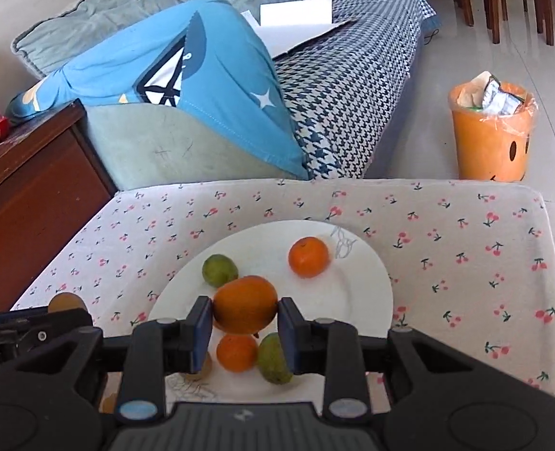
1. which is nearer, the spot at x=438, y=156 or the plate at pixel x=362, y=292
plate at pixel x=362, y=292
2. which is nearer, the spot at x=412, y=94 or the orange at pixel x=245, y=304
orange at pixel x=245, y=304
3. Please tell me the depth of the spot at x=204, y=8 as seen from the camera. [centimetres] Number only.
31.5
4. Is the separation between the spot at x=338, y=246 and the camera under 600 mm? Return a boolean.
True
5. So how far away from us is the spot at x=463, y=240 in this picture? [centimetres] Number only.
27.4
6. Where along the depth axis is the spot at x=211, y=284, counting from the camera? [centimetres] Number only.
30.5
